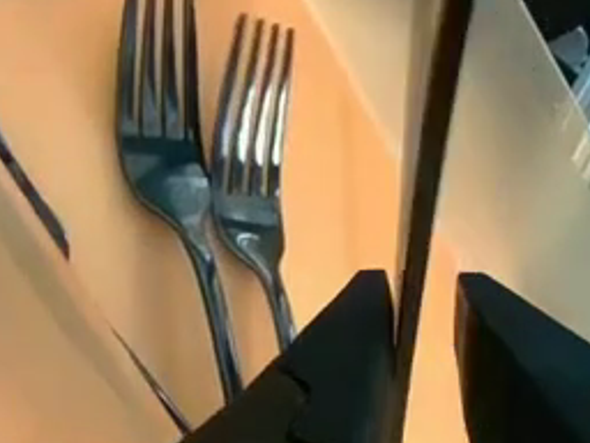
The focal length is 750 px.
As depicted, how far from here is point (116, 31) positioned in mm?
198

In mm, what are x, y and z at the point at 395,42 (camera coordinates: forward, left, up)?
(253, -35, 62)

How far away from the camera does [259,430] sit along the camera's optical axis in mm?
63

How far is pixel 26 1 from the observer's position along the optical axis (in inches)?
7.18

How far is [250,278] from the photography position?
0.203 m

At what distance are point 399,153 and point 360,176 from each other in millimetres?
23

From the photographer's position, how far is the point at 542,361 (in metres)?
0.075

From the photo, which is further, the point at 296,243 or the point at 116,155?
the point at 296,243

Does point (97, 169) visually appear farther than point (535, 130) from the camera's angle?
No

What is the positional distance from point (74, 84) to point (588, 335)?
7.16 inches

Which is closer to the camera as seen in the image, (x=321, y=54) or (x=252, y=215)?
(x=252, y=215)

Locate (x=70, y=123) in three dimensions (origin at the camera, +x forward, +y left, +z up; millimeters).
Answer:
(182, 53, 24)

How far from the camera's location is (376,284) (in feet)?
0.331

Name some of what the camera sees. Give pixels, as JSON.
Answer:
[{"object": "slim black fork", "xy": [445, 54]}]

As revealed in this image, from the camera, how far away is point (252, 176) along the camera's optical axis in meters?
0.210

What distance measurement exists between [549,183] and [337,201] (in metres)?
0.072

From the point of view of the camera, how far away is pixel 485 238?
0.260 meters

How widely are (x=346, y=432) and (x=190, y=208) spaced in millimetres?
134
